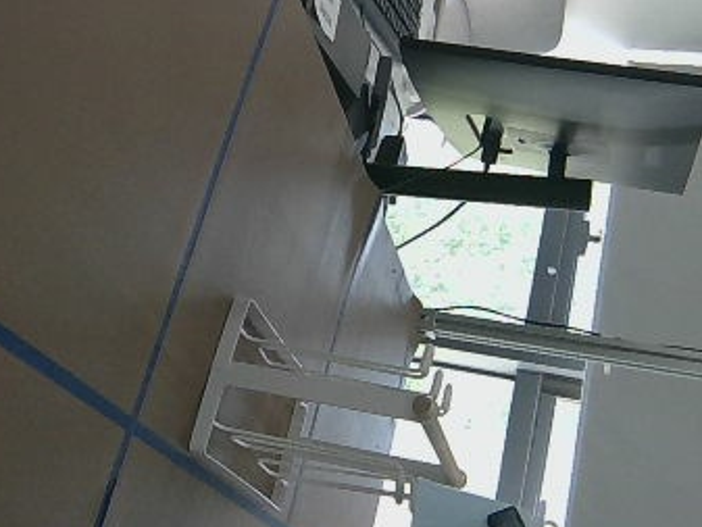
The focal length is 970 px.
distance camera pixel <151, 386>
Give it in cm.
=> About 66.5 cm from the camera.
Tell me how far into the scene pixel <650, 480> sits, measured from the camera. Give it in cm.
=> Somewhere near 243.3 cm.
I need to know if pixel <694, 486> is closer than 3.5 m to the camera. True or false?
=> True
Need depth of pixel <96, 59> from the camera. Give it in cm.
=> It's 54.0 cm away.
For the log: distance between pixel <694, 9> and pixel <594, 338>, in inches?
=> I'd say 60.9 in.
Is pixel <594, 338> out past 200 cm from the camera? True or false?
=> False
